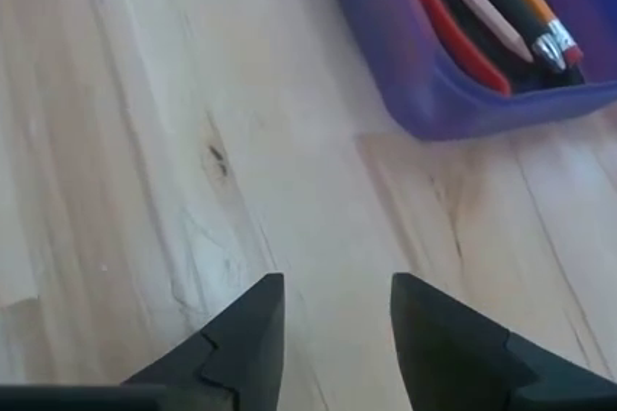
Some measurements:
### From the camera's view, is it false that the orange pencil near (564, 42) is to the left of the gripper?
yes

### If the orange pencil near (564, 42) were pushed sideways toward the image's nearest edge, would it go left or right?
right

